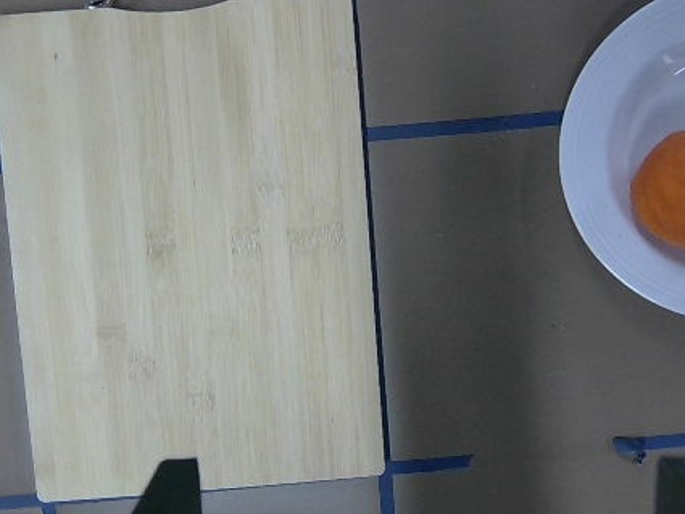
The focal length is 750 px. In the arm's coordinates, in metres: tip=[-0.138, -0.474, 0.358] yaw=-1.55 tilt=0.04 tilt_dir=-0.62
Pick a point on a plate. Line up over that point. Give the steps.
Plate: pixel (595, 197)
Going straight down, the gripper lands at: (370, 253)
Gap right in the picture ≈ 0.151 m
Gap up in the picture ≈ 0.038 m
Picture right, in the arm's axes = (cos(yaw), sin(yaw)) = (cos(-1.55), sin(-1.55)) = (0.021, -1.000)
Picture up, in the arm's axes = (-sin(yaw), cos(yaw)) = (1.000, 0.021)
Move = gap right · picture right + gap up · picture up = 0.151 · (0.021, -1.000) + 0.038 · (1.000, 0.021) = (0.041, -0.150) m
Goal = tip + move = (-0.138, -0.474) + (0.041, -0.150) = (-0.097, -0.624) m
Distance to move = √(0.041² + (-0.150)²) = 0.156 m
Lined up before moving (within 0.02 m)? 0.156 ≥ 0.02, so no
